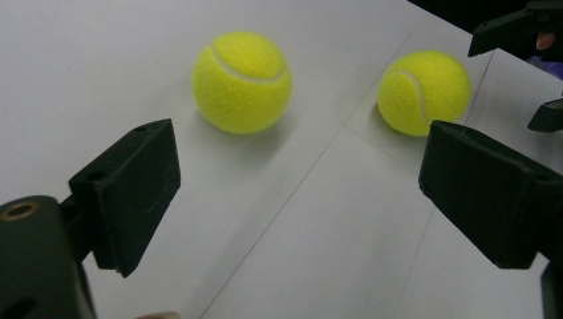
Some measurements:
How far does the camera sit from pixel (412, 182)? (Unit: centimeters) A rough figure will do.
It's roughly 23 cm from the lens.

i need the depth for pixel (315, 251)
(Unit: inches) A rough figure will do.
I'd estimate 7 in.

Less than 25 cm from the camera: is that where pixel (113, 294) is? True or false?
True.

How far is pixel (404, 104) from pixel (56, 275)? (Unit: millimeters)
The distance is about 215 mm.

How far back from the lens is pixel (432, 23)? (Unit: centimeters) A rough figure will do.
It's roughly 36 cm from the lens.

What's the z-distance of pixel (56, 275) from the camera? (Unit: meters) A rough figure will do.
That's 0.05 m.

